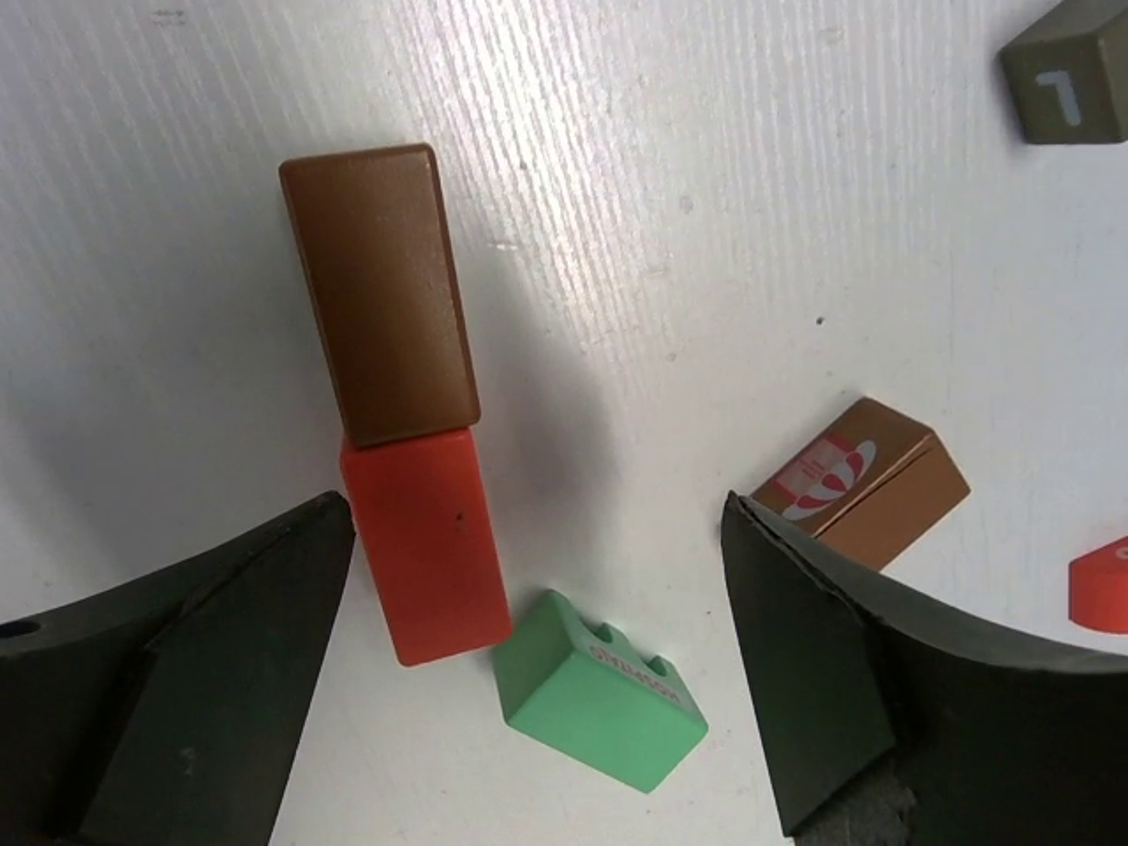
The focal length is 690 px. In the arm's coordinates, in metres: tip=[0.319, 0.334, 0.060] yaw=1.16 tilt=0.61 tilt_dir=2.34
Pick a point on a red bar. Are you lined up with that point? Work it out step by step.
Red bar: pixel (425, 541)
Where the gripper would land if lowered vertically: (499, 443)
Offset right in the image: about -0.023 m
Offset up in the image: about -0.012 m
Image right, in the arm's axes = (cos(yaw), sin(yaw)) = (cos(1.16), sin(1.16)) = (0.399, 0.917)
Image up, in the arm's axes = (-sin(yaw), cos(yaw)) = (-0.917, 0.399)
Move = offset right * image right + offset up * image up = -0.023 * (0.399, 0.917) + (-0.012) * (-0.917, 0.399) = (0.002, -0.026) m
Goal = tip + move = (0.319, 0.334) + (0.002, -0.026) = (0.321, 0.308) m
Length of the move = sqrt(0.002^2 + (-0.026)^2) = 0.026 m
Lined up (within 0.02 m)? 0.026 >= 0.02, so no
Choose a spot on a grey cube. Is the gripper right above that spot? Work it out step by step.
Grey cube: pixel (1070, 71)
Where the gripper would land if lowered vertically: (499, 443)
Offset right in the image: about 0.142 m
Offset up in the image: about 0.096 m
Image right, in the arm's axes = (cos(yaw), sin(yaw)) = (cos(1.16), sin(1.16)) = (0.399, 0.917)
Image up, in the arm's axes = (-sin(yaw), cos(yaw)) = (-0.917, 0.399)
Move = offset right * image right + offset up * image up = 0.142 * (0.399, 0.917) + 0.096 * (-0.917, 0.399) = (-0.031, 0.169) m
Goal = tip + move = (0.319, 0.334) + (-0.031, 0.169) = (0.288, 0.503) m
Length of the move = sqrt((-0.031)^2 + 0.169^2) = 0.172 m
Lined up (within 0.02 m)? 0.172 >= 0.02, so no
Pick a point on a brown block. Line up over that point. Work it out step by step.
Brown block: pixel (860, 482)
Where the gripper would land if lowered vertically: (499, 443)
Offset right in the image: about 0.096 m
Offset up in the image: about -0.010 m
Image right, in the arm's axes = (cos(yaw), sin(yaw)) = (cos(1.16), sin(1.16)) = (0.399, 0.917)
Image up, in the arm's axes = (-sin(yaw), cos(yaw)) = (-0.917, 0.399)
Move = offset right * image right + offset up * image up = 0.096 * (0.399, 0.917) + (-0.010) * (-0.917, 0.399) = (0.047, 0.084) m
Goal = tip + move = (0.319, 0.334) + (0.047, 0.084) = (0.366, 0.418) m
Length of the move = sqrt(0.047^2 + 0.084^2) = 0.096 m
Lined up before the move (within 0.02 m)? 0.096 >= 0.02, so no
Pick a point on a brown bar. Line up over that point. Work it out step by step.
Brown bar: pixel (383, 289)
Where the gripper would land if lowered vertically: (499, 443)
Offset right in the image: about -0.029 m
Offset up in the image: about 0.046 m
Image right, in the arm's axes = (cos(yaw), sin(yaw)) = (cos(1.16), sin(1.16)) = (0.399, 0.917)
Image up, in the arm's axes = (-sin(yaw), cos(yaw)) = (-0.917, 0.399)
Move = offset right * image right + offset up * image up = -0.029 * (0.399, 0.917) + 0.046 * (-0.917, 0.399) = (-0.054, -0.008) m
Goal = tip + move = (0.319, 0.334) + (-0.054, -0.008) = (0.265, 0.326) m
Length of the move = sqrt((-0.054)^2 + (-0.008)^2) = 0.055 m
Lined up before the move (within 0.02 m)? 0.055 >= 0.02, so no
